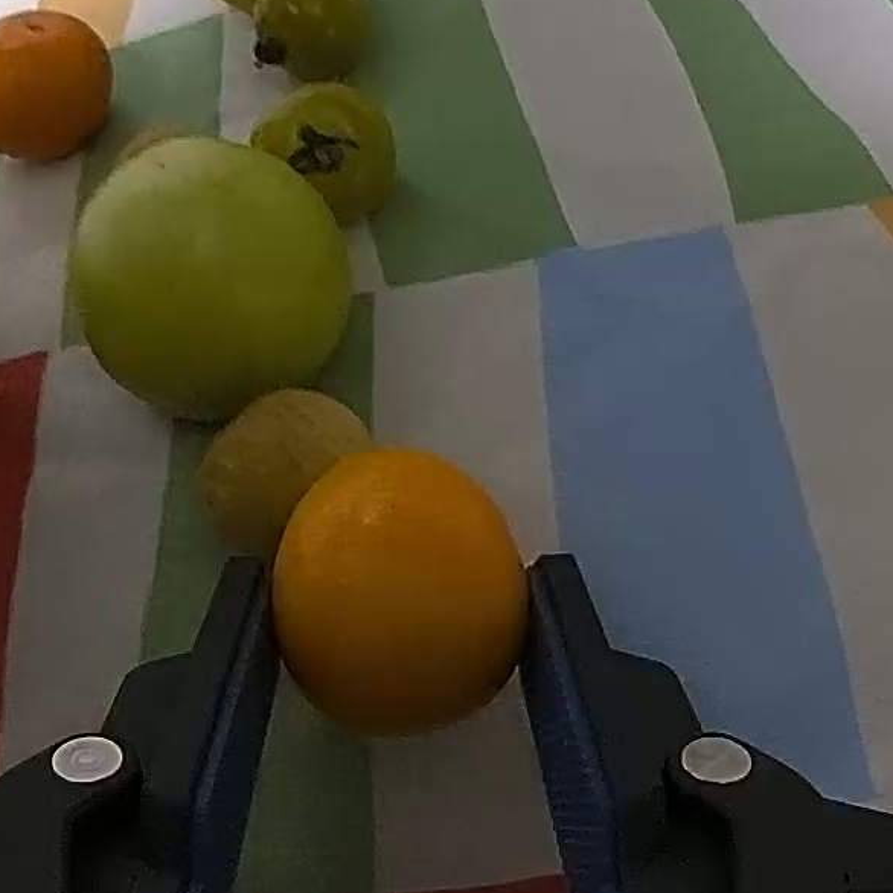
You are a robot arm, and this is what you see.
Which vertical edge of the frame is the closest one to the large green fruit @ (211, 268), left or right?
1: right
2: left

2

After applying np.flipud to the image, which would appear lower, the smooth orange @ (396, 564) or the large green fruit @ (211, 268)?
1: the large green fruit
2: the smooth orange

1

To widen the gap between the smooth orange @ (396, 564) and the large green fruit @ (211, 268) by nudging only the large green fruit @ (211, 268), which side of the large green fruit @ (211, 268) do you touch, left or right, in the camera's view?
1: left
2: right

2

